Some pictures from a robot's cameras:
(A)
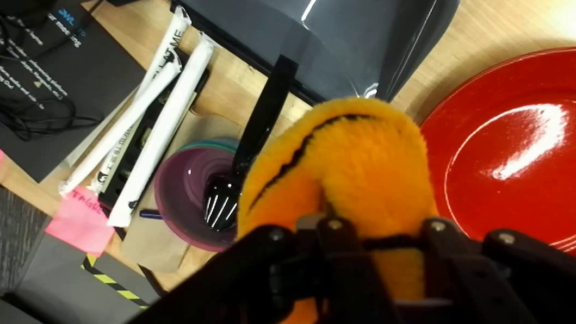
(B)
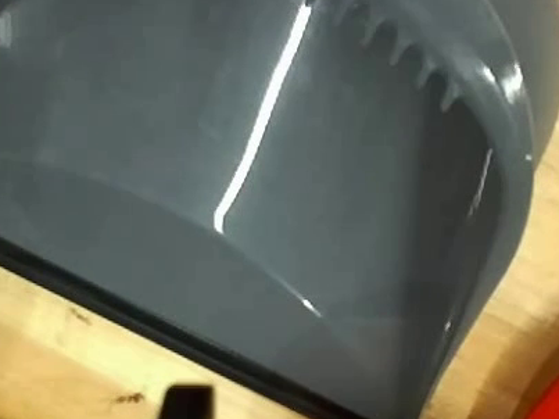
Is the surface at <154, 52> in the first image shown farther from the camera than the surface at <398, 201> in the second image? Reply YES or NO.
YES
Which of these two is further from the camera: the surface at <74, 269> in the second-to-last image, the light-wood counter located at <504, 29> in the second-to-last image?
the surface at <74, 269> in the second-to-last image
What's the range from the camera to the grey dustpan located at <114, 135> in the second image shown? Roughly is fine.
~36 cm
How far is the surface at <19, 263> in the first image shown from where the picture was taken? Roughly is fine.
~221 cm
